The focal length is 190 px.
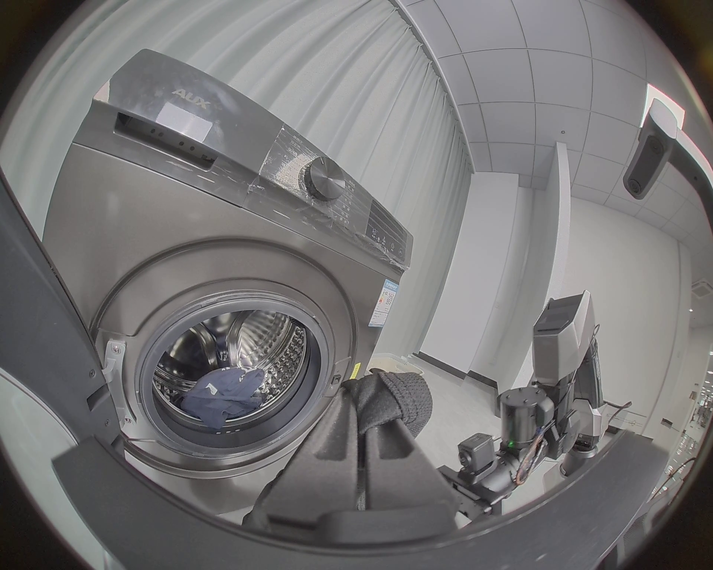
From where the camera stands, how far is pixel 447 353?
6.817 feet

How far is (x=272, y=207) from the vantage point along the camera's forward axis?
21.1cm

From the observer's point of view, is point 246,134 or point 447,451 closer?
point 246,134

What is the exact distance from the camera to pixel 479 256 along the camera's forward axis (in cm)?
208.5

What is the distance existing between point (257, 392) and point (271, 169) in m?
0.513

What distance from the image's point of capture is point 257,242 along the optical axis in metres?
0.219

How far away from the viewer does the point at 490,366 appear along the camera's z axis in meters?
1.999

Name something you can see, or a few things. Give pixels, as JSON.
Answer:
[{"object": "cloth", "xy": [389, 397]}]

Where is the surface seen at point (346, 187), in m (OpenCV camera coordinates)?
(-0.015, -0.155, 0.286)

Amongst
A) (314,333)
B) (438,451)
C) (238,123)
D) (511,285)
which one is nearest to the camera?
(238,123)

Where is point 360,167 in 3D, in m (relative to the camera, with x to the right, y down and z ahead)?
(0.022, -0.627, 0.940)

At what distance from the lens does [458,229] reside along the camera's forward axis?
85.97 inches

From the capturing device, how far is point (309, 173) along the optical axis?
220 millimetres

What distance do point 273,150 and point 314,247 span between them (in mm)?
140

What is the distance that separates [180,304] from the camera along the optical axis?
0.171 meters

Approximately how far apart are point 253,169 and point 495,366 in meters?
2.827

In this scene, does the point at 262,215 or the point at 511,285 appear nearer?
the point at 262,215

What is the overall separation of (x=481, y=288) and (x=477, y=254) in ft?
1.409
